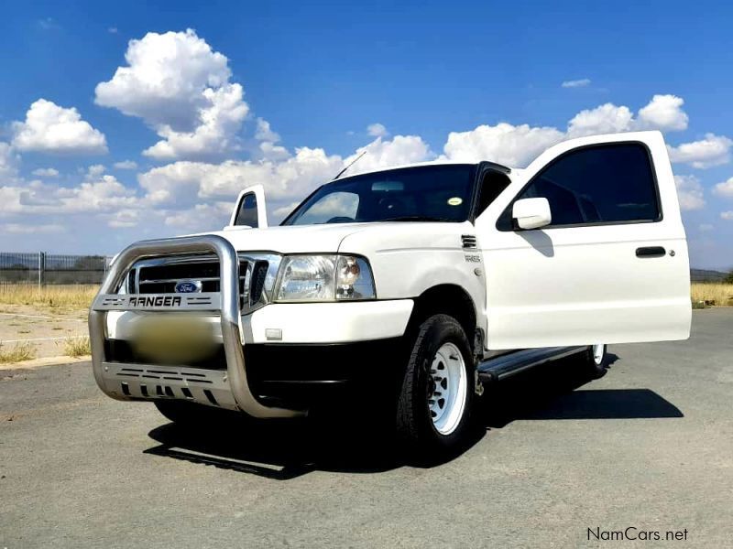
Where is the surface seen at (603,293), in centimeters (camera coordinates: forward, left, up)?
(476, -169, -13)

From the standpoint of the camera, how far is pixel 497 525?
9.99 ft

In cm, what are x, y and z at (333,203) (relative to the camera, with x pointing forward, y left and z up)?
(580, 28, 62)

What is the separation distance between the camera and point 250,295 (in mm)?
3604

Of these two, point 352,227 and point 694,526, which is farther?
point 352,227

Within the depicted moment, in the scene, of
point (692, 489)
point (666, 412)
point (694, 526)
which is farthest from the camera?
point (666, 412)

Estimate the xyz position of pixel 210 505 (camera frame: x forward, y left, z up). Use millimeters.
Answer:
(3338, 781, -1157)

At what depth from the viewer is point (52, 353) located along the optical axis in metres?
9.02

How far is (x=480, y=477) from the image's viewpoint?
12.5 feet

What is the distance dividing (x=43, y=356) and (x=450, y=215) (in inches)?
250

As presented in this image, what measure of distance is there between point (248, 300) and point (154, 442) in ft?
5.62

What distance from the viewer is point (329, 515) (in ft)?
10.4

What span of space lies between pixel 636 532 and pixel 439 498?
3.10ft

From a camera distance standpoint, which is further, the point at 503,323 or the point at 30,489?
the point at 503,323

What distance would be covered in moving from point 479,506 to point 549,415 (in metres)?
2.39

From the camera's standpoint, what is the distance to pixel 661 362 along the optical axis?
8594 mm

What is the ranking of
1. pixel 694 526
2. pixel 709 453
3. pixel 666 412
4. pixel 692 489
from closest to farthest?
pixel 694 526
pixel 692 489
pixel 709 453
pixel 666 412

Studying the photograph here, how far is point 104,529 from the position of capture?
9.98ft

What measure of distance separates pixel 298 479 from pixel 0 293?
23.1 meters

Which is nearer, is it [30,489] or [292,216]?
[30,489]

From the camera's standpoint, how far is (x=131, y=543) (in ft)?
9.41

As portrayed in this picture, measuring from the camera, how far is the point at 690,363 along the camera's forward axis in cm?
851

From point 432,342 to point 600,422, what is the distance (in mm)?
2072
